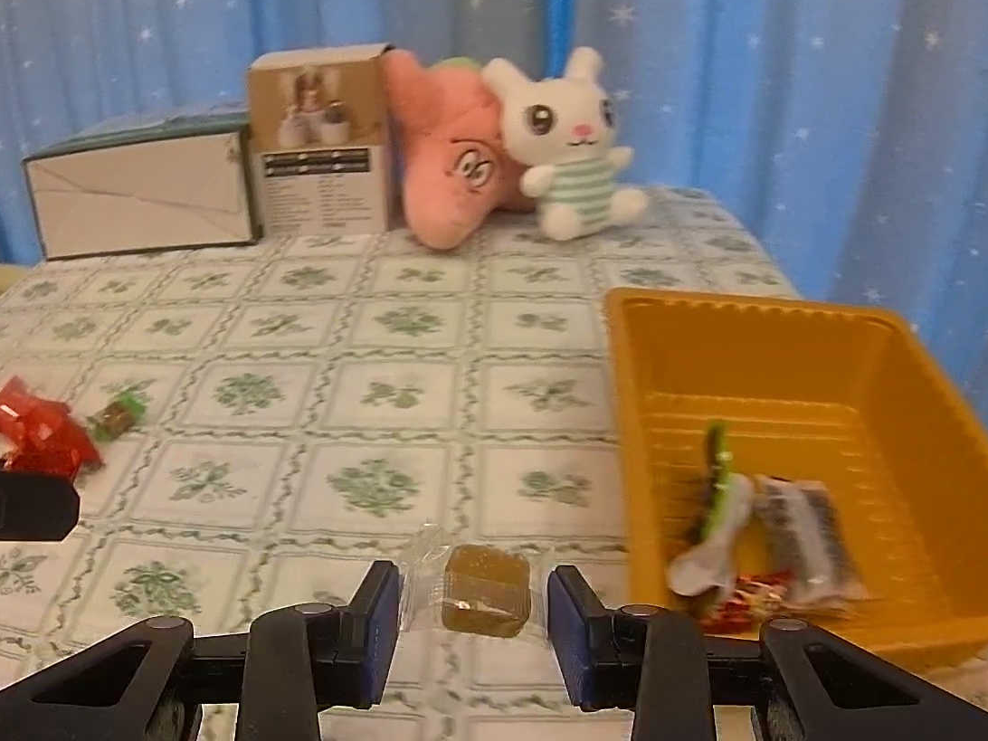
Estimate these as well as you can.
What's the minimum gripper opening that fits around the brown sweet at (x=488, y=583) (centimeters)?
1.9
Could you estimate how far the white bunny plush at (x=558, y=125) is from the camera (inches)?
23.0
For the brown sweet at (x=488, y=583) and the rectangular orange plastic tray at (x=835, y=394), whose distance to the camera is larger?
rectangular orange plastic tray
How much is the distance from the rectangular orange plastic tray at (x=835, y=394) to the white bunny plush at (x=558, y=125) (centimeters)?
34.7
